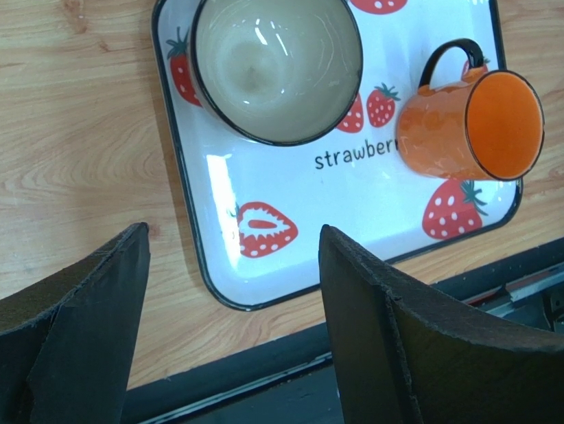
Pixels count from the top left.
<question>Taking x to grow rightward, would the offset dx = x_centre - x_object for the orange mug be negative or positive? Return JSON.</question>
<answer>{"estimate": "negative"}</answer>
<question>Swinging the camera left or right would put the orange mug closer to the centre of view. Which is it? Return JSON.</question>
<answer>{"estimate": "right"}</answer>
